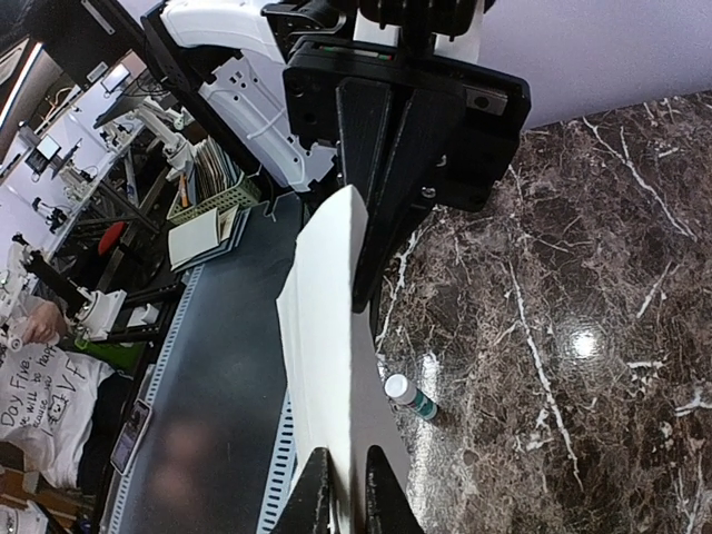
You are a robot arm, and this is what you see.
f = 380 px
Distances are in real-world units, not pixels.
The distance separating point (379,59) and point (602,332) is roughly 35.8cm.
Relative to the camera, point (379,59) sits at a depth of 13.3cm.
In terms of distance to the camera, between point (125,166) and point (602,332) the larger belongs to point (125,166).
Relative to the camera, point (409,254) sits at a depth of 53.9cm.
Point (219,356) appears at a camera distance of 62.3cm.
